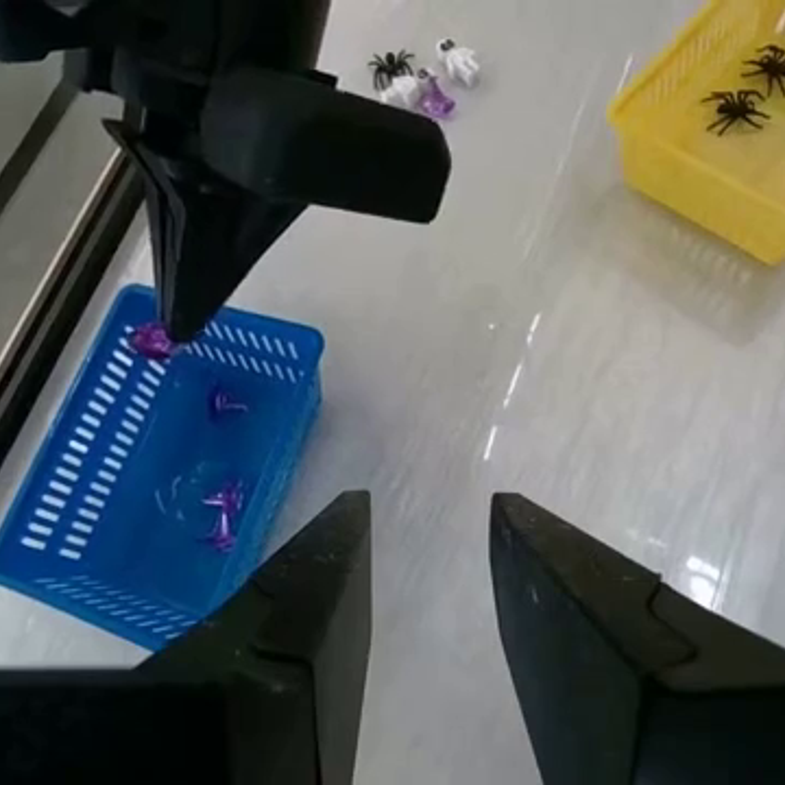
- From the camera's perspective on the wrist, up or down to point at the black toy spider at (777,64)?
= up
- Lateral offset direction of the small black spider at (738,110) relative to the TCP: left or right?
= right
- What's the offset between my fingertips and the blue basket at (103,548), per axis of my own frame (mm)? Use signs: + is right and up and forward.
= -146, -139, 214
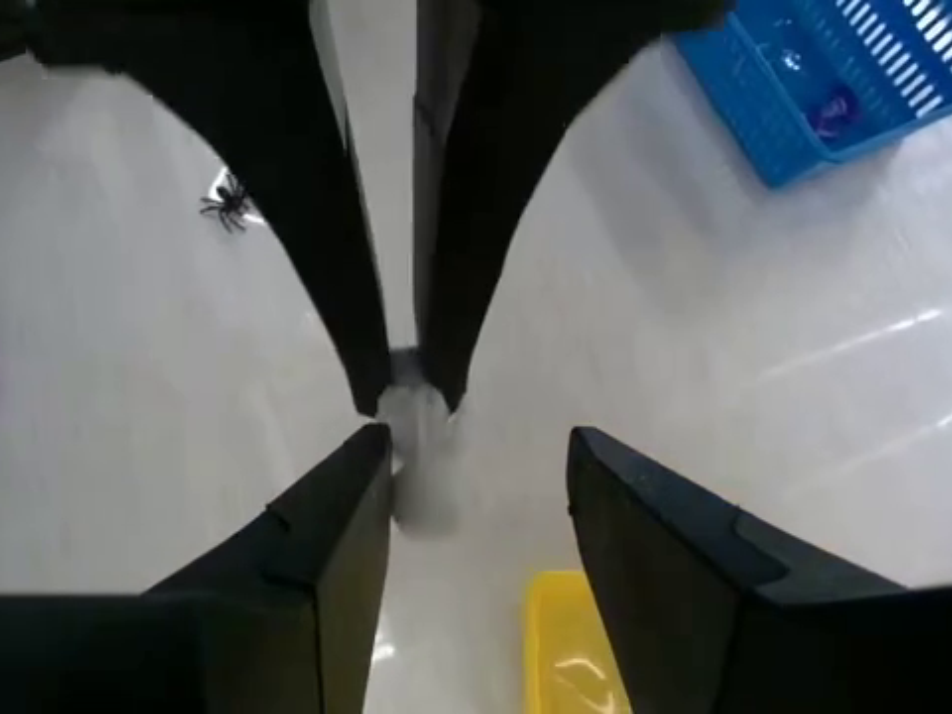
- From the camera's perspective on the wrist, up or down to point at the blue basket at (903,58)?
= up
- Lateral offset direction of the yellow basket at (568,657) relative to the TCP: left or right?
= right
